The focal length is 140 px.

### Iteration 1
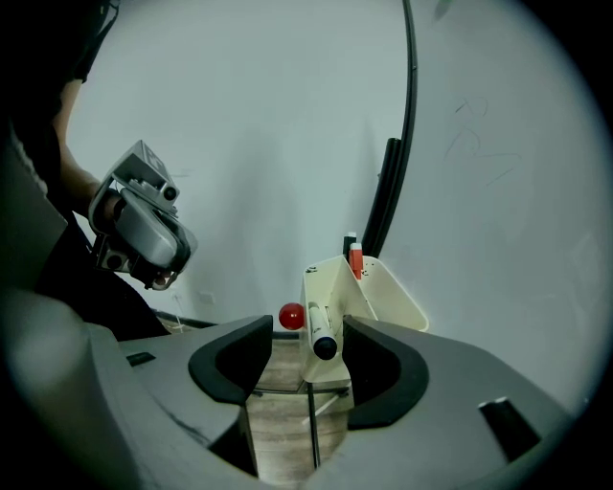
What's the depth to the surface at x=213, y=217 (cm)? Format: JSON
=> {"value_cm": 57.1}
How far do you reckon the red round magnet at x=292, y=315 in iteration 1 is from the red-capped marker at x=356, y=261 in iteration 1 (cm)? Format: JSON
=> {"value_cm": 9.1}

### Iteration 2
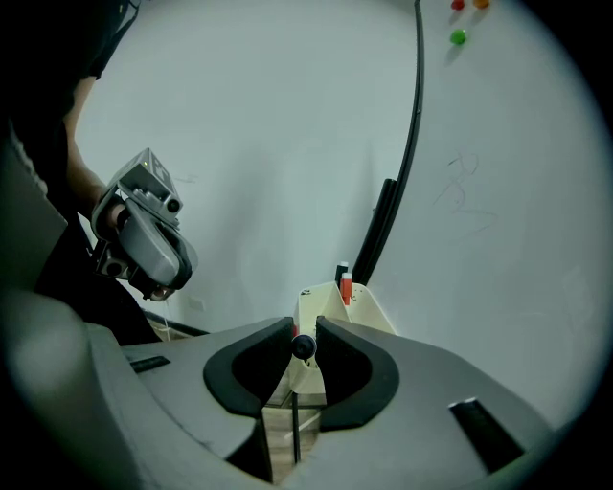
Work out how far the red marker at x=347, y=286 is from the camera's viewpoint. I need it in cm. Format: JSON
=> {"value_cm": 18.2}

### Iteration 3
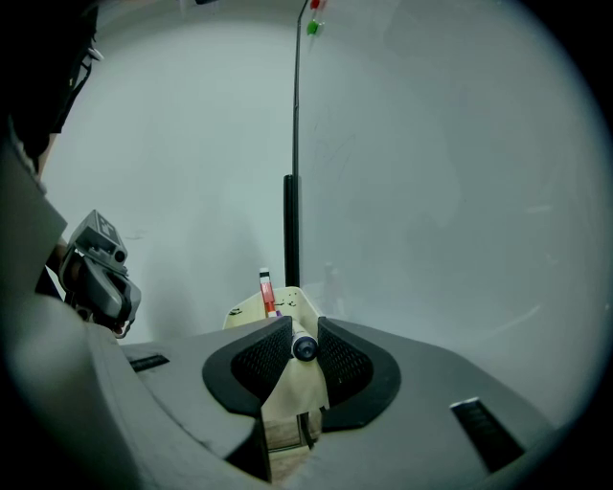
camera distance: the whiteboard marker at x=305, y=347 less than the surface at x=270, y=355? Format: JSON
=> {"value": false}
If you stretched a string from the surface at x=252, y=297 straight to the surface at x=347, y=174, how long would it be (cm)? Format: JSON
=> {"value_cm": 18.3}

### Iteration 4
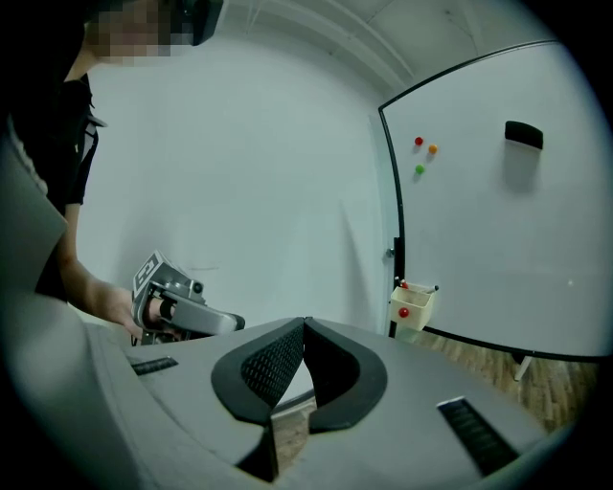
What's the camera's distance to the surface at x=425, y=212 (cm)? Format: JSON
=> {"value_cm": 38.1}
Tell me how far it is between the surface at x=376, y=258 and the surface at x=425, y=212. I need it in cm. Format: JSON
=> {"value_cm": 76.4}
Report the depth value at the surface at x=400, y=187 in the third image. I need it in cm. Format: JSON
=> {"value_cm": 4.6}
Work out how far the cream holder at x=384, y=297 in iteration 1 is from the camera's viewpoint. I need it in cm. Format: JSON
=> {"value_cm": 16.0}
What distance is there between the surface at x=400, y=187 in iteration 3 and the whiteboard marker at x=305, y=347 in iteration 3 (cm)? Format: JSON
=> {"value_cm": 11.8}
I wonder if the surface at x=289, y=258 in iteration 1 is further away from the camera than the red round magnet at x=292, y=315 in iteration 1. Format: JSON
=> {"value": true}
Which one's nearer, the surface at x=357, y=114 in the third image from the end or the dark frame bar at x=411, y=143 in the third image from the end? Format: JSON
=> {"value": "dark frame bar at x=411, y=143 in the third image from the end"}
